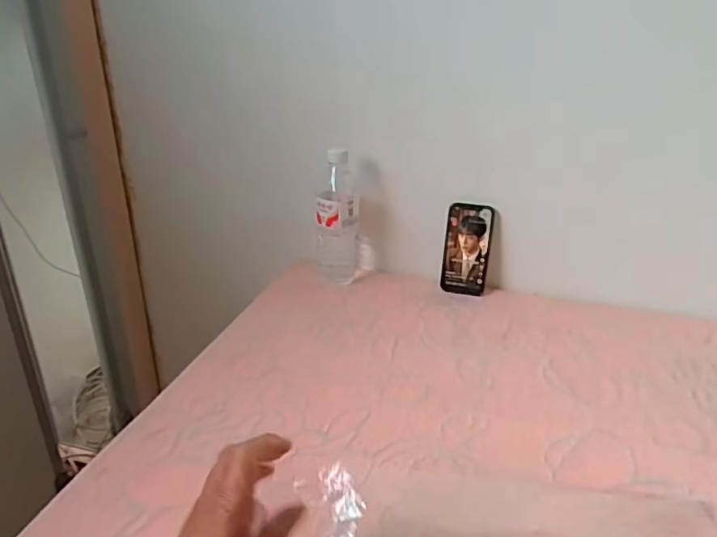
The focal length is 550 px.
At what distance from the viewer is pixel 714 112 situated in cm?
91.2

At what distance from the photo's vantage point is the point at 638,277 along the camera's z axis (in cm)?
99.0

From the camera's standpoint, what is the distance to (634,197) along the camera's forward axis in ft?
3.278

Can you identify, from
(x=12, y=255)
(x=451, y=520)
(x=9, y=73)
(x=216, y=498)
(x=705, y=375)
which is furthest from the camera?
(x=12, y=255)

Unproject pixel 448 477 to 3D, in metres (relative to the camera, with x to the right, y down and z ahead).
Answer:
(0.091, 0.210, 0.557)

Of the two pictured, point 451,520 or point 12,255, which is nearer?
point 451,520

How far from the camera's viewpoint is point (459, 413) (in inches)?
25.27

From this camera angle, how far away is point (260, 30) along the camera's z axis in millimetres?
1029

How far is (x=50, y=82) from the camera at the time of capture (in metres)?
1.120

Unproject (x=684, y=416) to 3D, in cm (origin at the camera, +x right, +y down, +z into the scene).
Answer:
(37.5, 17.0, 64.0)

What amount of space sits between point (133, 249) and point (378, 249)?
498mm

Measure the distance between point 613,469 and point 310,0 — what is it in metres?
0.895

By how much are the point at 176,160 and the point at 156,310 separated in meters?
0.318

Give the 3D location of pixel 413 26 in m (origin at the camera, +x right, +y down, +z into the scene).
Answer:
(0.107, -0.466, 1.067)

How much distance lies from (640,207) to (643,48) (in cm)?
27.8

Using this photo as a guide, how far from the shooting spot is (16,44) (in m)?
1.062

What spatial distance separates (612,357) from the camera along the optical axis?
29.45 inches

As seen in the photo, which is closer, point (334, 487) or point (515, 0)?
point (334, 487)

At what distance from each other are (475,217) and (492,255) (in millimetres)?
69

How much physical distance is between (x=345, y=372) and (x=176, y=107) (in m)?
0.634

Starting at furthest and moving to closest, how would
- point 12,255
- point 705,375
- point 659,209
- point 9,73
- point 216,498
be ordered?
point 12,255, point 9,73, point 659,209, point 705,375, point 216,498

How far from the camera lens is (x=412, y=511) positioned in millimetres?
517

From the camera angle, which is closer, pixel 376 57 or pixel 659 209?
pixel 659 209
